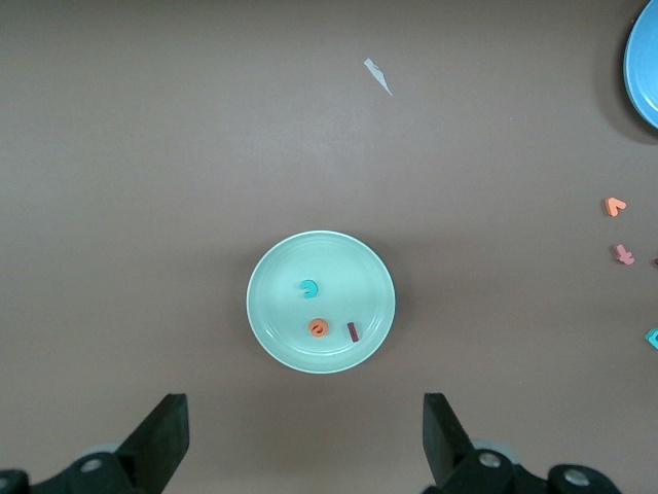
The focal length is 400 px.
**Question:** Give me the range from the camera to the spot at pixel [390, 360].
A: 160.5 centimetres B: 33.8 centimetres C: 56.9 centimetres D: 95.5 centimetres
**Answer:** C: 56.9 centimetres

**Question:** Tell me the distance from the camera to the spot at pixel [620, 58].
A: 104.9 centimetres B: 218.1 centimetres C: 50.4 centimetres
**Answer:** C: 50.4 centimetres

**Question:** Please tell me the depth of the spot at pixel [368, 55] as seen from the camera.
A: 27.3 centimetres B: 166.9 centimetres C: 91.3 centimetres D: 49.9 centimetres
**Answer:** D: 49.9 centimetres

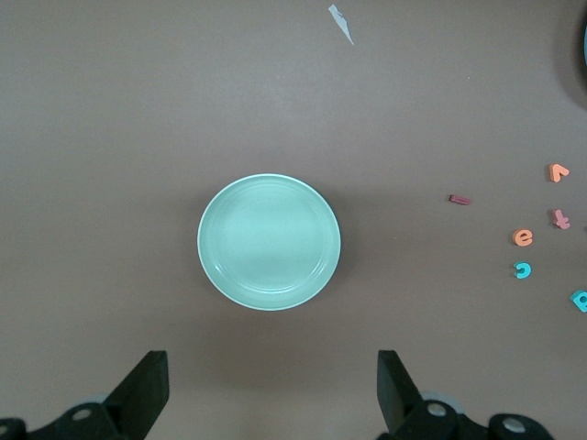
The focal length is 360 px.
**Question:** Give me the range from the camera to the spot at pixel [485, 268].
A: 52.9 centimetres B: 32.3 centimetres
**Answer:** A: 52.9 centimetres

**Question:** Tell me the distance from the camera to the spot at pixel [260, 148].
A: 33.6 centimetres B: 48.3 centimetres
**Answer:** B: 48.3 centimetres

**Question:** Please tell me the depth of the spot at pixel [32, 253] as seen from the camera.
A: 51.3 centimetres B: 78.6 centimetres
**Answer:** A: 51.3 centimetres

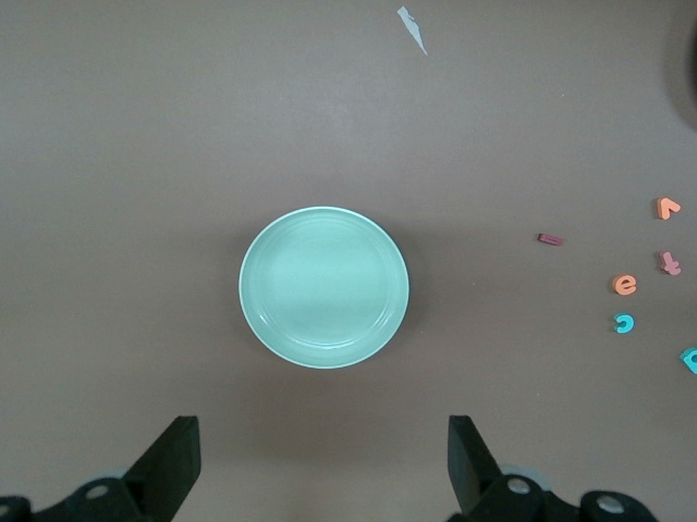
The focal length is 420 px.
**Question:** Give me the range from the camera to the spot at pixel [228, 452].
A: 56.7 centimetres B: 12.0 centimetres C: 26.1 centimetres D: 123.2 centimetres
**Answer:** A: 56.7 centimetres

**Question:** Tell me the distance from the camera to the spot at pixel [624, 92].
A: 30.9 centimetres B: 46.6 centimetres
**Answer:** B: 46.6 centimetres

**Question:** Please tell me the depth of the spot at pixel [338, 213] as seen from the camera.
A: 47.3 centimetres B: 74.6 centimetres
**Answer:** A: 47.3 centimetres

